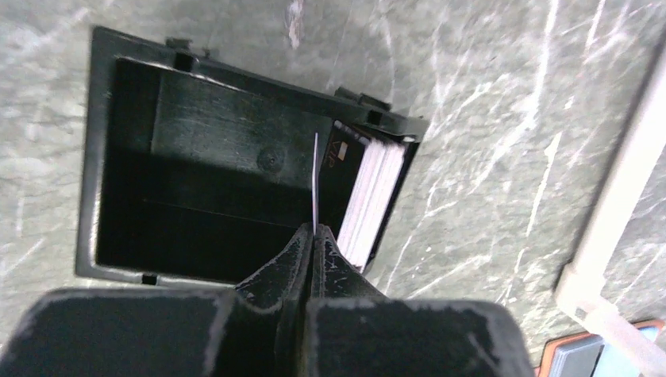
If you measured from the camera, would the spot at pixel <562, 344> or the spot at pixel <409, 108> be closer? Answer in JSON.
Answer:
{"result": "spot at pixel <409, 108>"}
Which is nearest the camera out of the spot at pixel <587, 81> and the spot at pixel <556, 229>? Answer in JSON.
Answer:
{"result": "spot at pixel <587, 81>"}
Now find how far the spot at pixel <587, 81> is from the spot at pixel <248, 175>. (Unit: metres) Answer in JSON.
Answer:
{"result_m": 0.278}
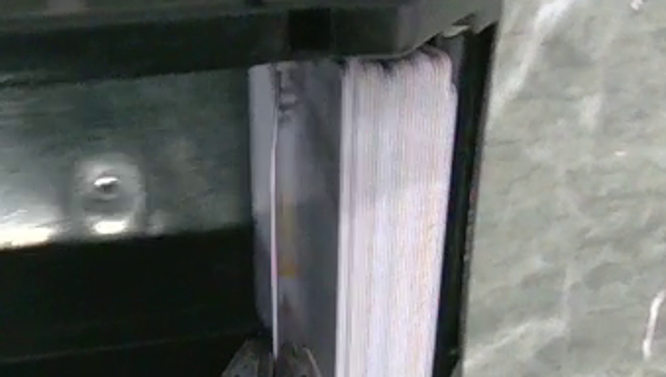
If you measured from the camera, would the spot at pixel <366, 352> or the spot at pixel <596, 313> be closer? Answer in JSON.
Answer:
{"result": "spot at pixel <366, 352>"}
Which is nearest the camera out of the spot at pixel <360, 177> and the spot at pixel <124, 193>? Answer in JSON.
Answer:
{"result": "spot at pixel <360, 177>"}
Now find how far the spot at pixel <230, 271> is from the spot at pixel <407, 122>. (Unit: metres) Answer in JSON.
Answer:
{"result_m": 0.086}
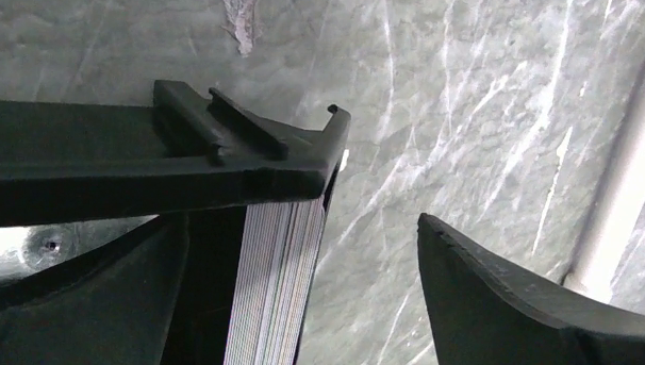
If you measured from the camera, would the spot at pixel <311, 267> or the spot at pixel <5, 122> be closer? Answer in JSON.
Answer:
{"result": "spot at pixel <5, 122>"}
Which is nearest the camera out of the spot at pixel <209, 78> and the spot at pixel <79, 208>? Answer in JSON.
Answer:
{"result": "spot at pixel <79, 208>"}
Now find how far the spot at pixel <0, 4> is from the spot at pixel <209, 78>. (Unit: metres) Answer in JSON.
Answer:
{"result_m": 0.063}
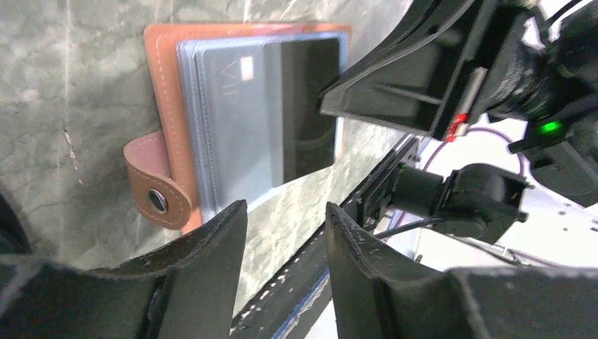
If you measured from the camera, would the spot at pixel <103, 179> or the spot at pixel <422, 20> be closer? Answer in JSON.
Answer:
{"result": "spot at pixel <103, 179>"}
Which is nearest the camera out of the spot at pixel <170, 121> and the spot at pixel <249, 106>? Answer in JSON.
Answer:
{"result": "spot at pixel <170, 121>"}
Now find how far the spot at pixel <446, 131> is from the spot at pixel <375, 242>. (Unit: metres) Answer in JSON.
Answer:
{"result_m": 0.136}
